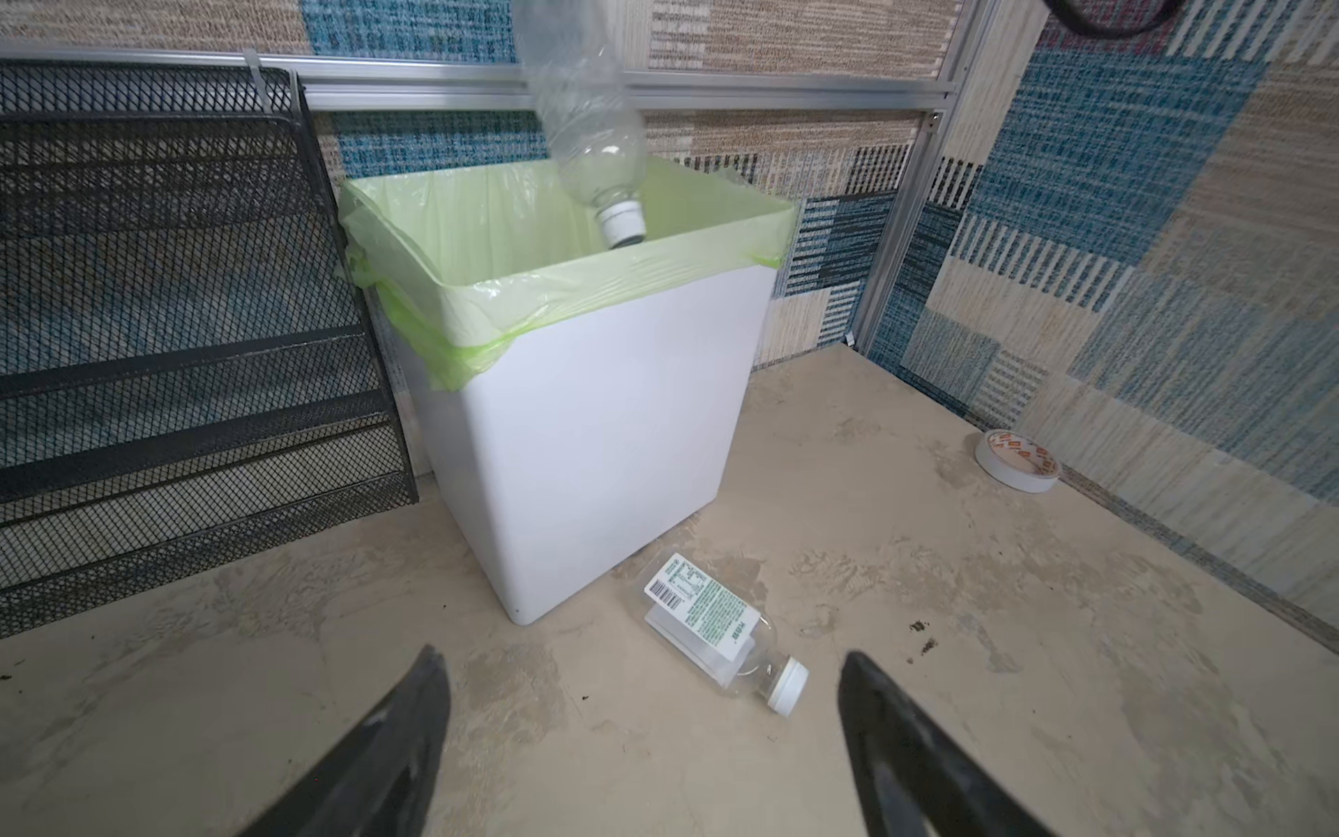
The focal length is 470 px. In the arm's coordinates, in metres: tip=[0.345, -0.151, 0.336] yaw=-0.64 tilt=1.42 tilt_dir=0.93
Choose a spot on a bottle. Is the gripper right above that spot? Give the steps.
Bottle: at (685, 605)
Where the gripper would land: below the picture
Offset right in the picture ≈ 0.054 m
Offset up in the picture ≈ 0.191 m
Picture right, in the arm's axes = (cos(yaw), sin(yaw)) = (cos(-0.64), sin(-0.64)) = (0.802, -0.597)
Picture up, in the arm's axes = (-sin(yaw), cos(yaw)) = (0.597, 0.802)
Move = offset right × picture right + offset up × picture up = 0.054 × (0.802, -0.597) + 0.191 × (0.597, 0.802) = (0.157, 0.121) m
Goal = tip + move = (0.345, -0.151) + (0.157, 0.121) = (0.502, -0.030) m
Length of the move = √(0.157² + 0.121²) = 0.198 m
Lined up (within 0.02 m)? 0.198 ≥ 0.02, so no
